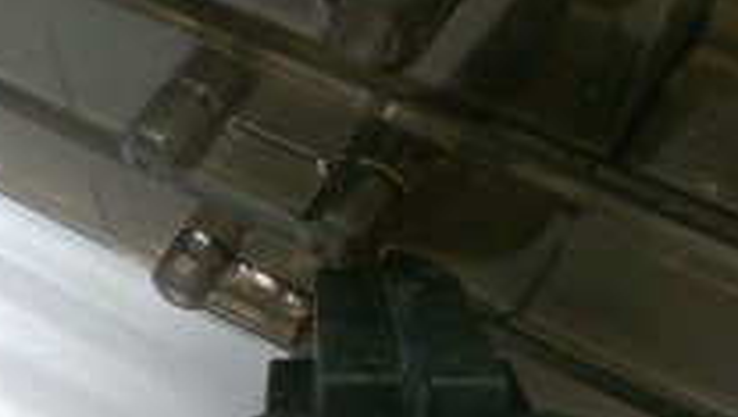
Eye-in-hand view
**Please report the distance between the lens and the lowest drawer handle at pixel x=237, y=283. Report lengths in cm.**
12cm

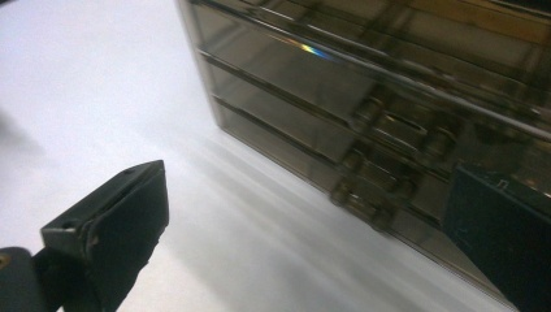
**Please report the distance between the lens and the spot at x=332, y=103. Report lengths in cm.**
12cm

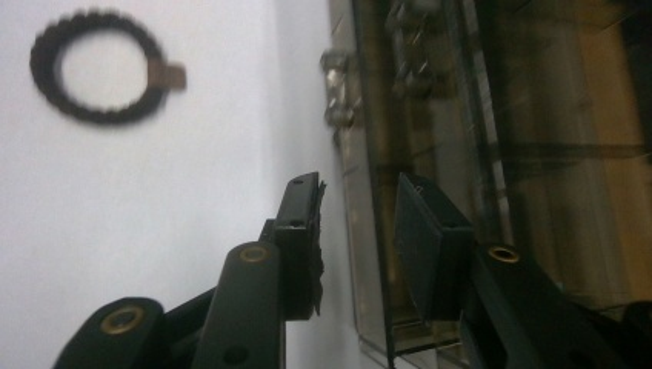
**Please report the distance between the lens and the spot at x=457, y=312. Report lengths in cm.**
8cm

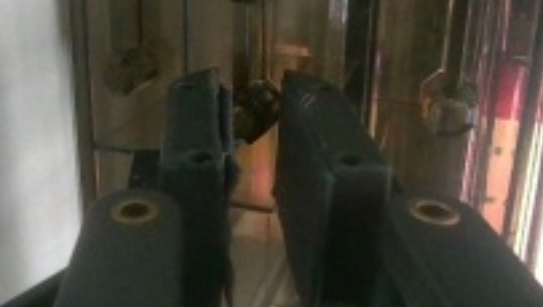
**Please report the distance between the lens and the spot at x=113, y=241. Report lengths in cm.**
6cm

